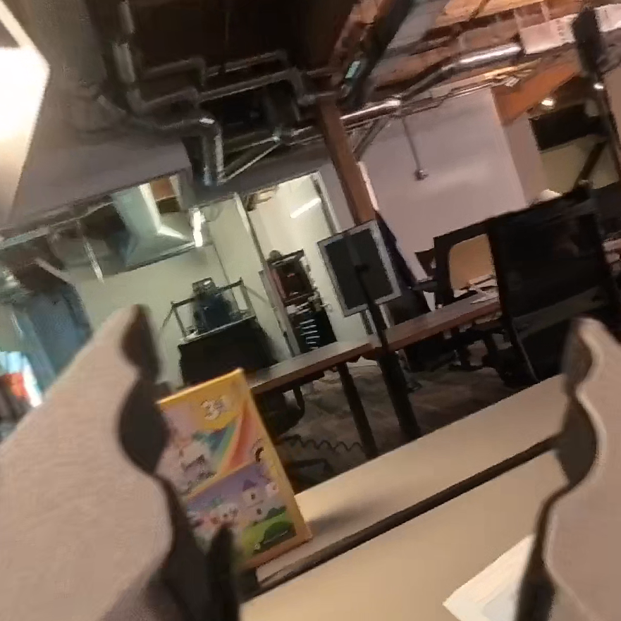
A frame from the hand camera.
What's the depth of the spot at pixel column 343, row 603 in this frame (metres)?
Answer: ~0.316 metres.
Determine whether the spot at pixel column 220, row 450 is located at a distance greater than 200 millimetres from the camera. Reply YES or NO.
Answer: YES.
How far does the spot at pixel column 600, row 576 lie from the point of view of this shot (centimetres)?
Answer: ~6.4 centimetres.
